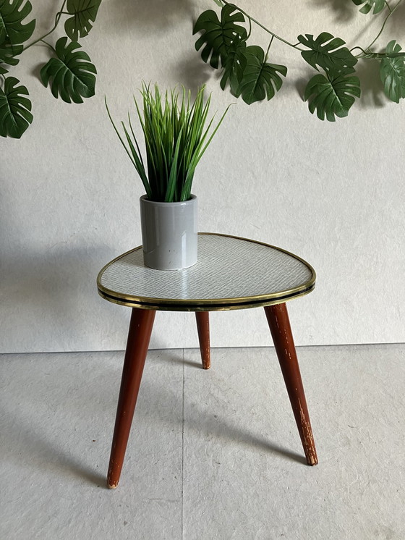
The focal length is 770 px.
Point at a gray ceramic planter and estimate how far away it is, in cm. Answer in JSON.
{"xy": [169, 233], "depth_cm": 130.6}
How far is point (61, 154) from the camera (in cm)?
159.5
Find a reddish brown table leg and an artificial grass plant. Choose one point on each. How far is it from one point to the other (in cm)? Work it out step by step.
Reddish brown table leg: at (129, 389), depth: about 128.1 cm
Artificial grass plant: at (169, 141), depth: about 126.9 cm
Difference across the image: about 41.4 cm
Depth difference = 128.1 - 126.9 = 1.2 cm
Straight-line distance = sqrt(difference across the image^2 + depth difference^2) = sqrt(41.4^2 + 1.2^2) = 41.4 cm
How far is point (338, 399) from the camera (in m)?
1.545
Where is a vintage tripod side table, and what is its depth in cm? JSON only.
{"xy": [205, 294], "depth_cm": 122.9}
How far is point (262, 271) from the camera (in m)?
1.331
